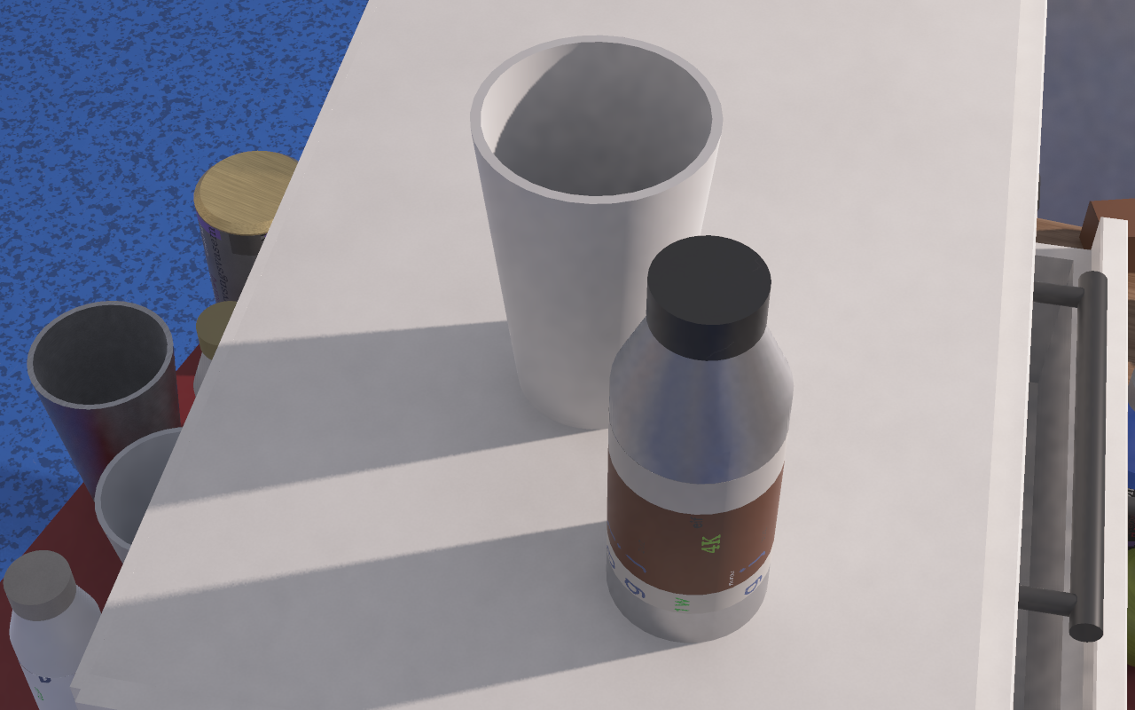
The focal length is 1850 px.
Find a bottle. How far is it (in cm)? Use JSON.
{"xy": [697, 445], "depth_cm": 45.9}
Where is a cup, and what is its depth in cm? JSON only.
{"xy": [103, 372], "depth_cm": 99.8}
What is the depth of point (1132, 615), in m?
0.91
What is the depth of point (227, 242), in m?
1.00
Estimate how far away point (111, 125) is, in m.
2.50
